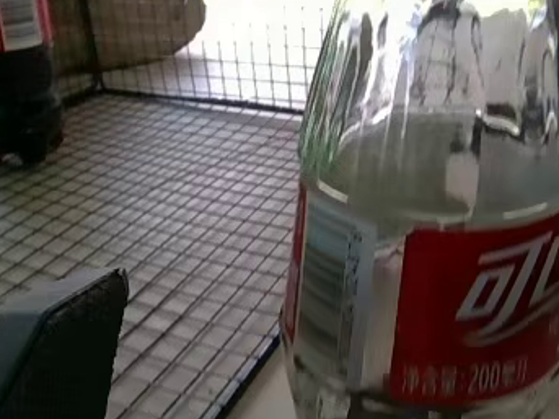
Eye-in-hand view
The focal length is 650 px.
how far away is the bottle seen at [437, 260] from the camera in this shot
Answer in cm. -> 10.2 cm.
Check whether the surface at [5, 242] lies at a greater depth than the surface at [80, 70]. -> No.
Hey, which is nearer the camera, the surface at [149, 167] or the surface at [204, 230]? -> The surface at [204, 230].
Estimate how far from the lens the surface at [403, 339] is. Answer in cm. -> 10.7 cm.
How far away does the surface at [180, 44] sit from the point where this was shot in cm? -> 59.2 cm.
